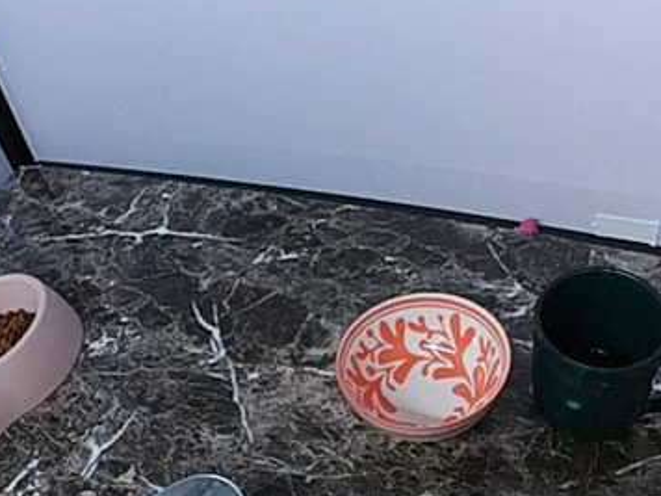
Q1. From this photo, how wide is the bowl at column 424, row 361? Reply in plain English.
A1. About 4.4 inches.

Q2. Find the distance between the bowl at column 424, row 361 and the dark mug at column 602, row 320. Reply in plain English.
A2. Straight line: 5.1 inches.

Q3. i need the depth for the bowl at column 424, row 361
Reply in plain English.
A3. I'd say 17.8 inches.

